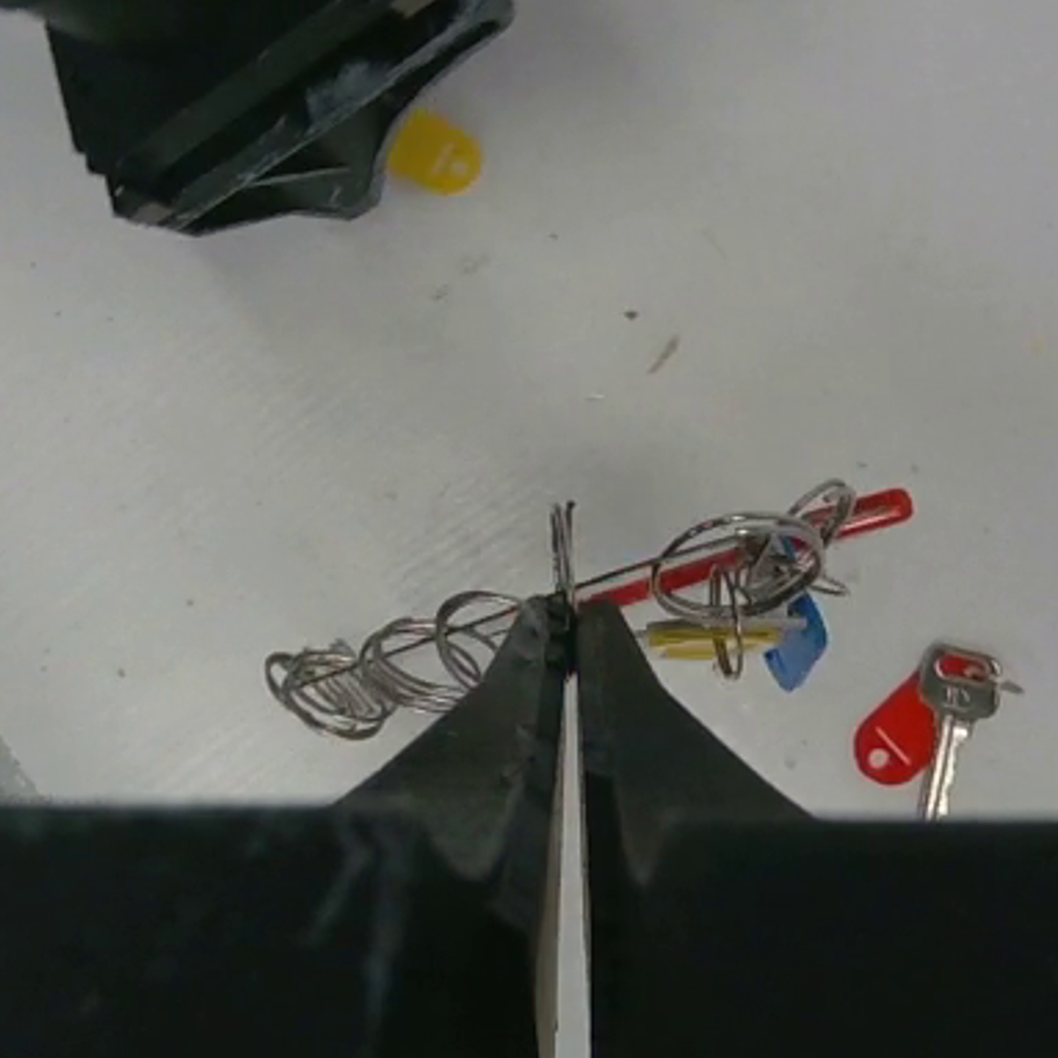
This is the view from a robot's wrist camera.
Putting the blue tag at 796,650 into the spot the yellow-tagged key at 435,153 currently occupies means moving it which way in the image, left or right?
left

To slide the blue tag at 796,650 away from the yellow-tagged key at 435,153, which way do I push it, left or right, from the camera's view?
right

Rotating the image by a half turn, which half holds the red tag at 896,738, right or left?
left

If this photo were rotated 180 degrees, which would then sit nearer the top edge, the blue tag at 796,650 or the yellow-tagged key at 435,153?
the blue tag

